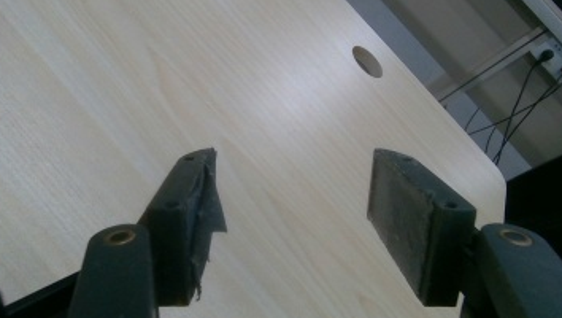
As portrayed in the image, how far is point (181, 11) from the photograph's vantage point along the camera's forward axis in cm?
27.8

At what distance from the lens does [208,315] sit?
7.16 inches

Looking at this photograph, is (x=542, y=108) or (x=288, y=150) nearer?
(x=288, y=150)

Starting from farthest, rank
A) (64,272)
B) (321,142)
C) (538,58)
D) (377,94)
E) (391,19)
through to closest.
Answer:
(391,19)
(538,58)
(377,94)
(321,142)
(64,272)

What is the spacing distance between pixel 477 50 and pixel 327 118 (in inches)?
43.79

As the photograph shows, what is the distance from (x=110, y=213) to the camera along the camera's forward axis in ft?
0.575

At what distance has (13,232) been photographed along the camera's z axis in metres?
0.147

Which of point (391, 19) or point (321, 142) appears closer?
point (321, 142)

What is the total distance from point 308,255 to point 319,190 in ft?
0.185

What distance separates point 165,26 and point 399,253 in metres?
0.244

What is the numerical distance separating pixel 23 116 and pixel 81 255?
0.261 ft

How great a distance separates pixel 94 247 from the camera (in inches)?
2.44

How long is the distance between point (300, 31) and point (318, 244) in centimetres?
23.8

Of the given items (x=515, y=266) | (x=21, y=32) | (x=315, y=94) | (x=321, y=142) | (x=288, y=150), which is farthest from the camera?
(x=315, y=94)

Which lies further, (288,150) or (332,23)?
(332,23)

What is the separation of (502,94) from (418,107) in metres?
0.919

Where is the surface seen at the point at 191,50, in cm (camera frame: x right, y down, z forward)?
(-7.0, -8.5, 26.4)

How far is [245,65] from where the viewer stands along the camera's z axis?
29.3 centimetres

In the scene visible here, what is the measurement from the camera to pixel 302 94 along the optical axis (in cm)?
32.2

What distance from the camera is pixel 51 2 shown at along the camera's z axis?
0.212 meters

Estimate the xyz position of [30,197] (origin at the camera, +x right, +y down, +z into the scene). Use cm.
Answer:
(-12.0, 1.9, 15.7)

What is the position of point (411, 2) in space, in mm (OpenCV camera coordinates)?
(481, -576, 1281)

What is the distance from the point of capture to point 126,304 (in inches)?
1.96
